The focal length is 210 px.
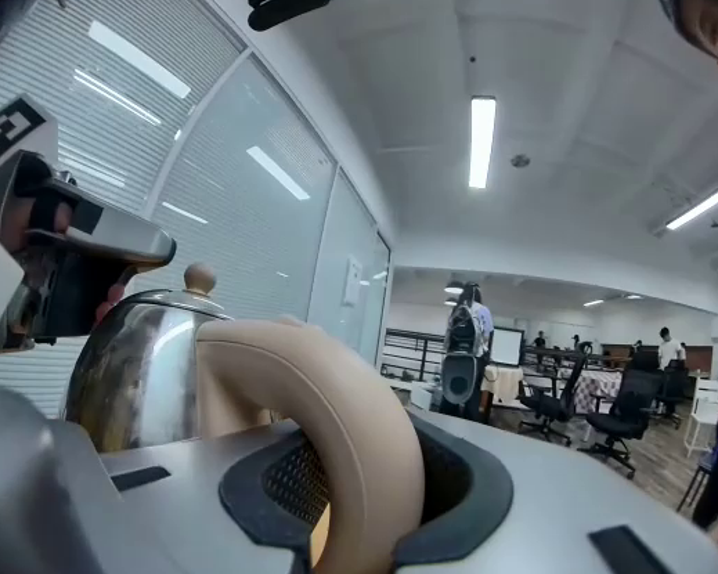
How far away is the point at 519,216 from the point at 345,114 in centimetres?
333.5

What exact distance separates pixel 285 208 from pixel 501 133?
2.924 meters

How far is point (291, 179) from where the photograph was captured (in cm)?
123.8

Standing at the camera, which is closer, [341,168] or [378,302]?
[341,168]

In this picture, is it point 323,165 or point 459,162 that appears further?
point 459,162

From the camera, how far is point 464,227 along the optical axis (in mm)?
3433

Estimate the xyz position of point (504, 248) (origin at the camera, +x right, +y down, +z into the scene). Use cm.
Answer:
(245.3, -69.9, 309.9)

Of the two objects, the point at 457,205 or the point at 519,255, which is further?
the point at 457,205

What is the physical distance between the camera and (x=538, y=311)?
4.174m

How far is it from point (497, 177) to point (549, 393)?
323.6 cm

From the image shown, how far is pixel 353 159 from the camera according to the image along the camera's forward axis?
1.958 meters

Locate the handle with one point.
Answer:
(361, 447)

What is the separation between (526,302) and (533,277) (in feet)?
6.822

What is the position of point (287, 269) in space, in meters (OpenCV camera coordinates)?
(-0.452, -0.116, 1.289)

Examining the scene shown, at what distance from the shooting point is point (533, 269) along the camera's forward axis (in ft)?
9.341

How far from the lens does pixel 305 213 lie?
4.620ft

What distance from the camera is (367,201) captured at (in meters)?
2.312

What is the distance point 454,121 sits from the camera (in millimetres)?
2168
